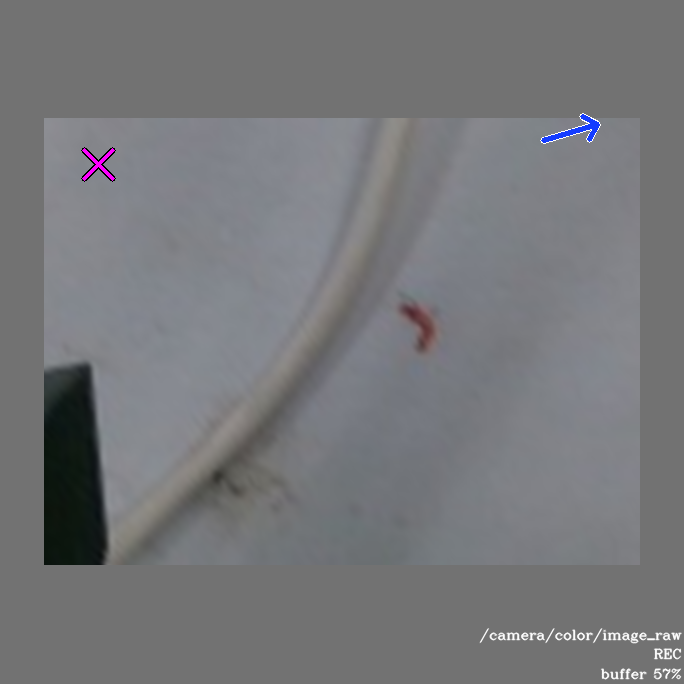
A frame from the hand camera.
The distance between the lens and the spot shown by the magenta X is 19.8 cm.
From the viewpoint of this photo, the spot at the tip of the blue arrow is 19.3 cm away.
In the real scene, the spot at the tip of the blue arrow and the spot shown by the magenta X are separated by 11.0 cm, point to point.
